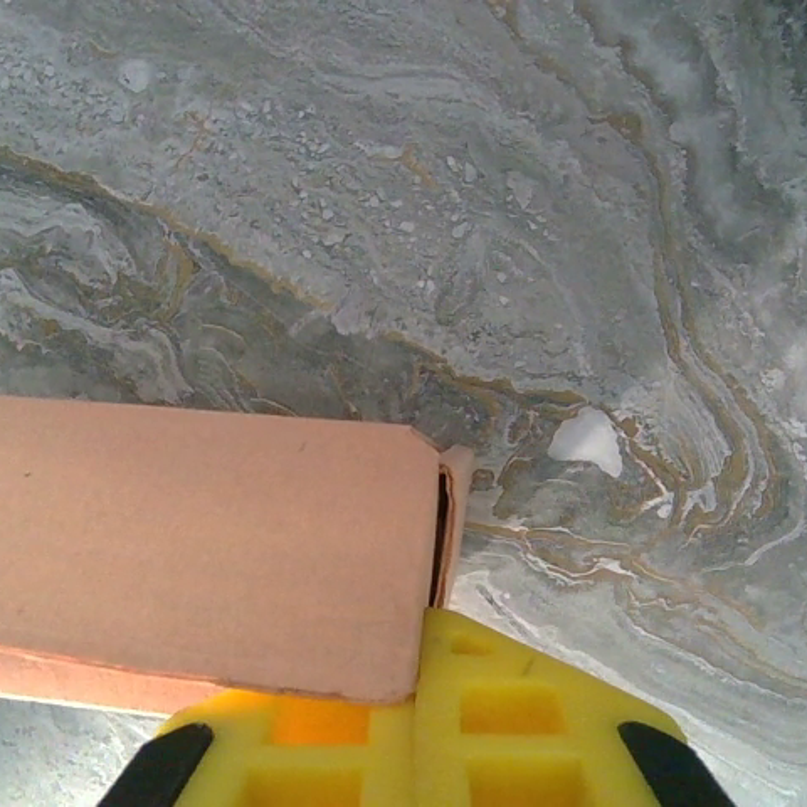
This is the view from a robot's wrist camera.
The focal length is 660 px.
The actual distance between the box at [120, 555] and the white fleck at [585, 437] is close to 14 cm.
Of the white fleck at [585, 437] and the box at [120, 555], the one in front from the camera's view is the box.
